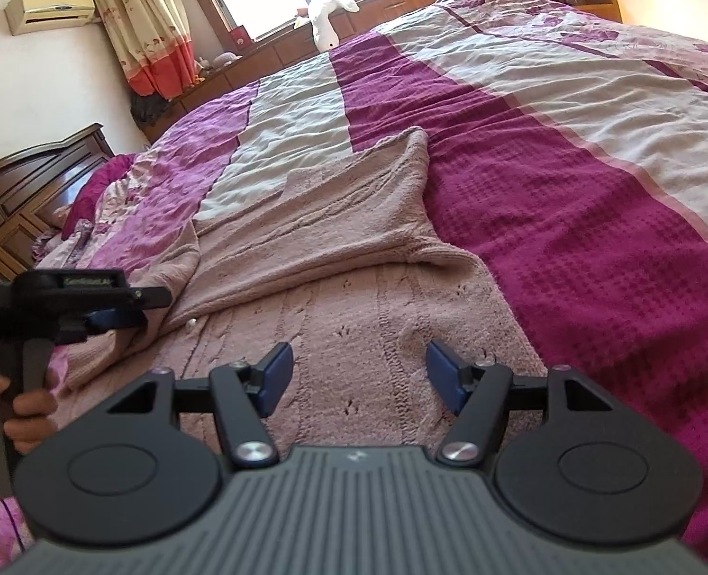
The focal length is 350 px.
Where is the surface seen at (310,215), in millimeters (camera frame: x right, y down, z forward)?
(-39, -65, 311)

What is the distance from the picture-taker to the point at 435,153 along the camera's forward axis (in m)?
0.31

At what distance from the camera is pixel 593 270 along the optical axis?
5.67 inches

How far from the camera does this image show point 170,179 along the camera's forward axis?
0.90m

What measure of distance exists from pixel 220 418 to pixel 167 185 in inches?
39.46

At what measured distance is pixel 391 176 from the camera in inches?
11.11

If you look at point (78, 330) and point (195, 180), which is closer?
point (78, 330)

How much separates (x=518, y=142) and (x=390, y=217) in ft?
0.45

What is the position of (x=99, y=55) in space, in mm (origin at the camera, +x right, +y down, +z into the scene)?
(-1927, -1684, 1660)

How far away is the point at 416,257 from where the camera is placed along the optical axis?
21.0cm

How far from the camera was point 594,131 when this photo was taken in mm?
224

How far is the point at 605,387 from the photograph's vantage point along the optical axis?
0.357 feet

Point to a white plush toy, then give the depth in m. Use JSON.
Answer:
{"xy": [324, 20], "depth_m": 1.685}

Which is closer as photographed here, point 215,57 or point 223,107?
point 223,107

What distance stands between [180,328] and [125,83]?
9.270ft

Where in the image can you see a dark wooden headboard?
(31, 181)

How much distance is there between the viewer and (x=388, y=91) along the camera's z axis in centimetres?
55.1

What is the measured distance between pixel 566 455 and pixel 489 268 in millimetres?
143

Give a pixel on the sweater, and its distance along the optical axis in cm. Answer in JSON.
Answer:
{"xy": [353, 304], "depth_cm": 21.2}

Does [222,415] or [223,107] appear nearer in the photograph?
[222,415]
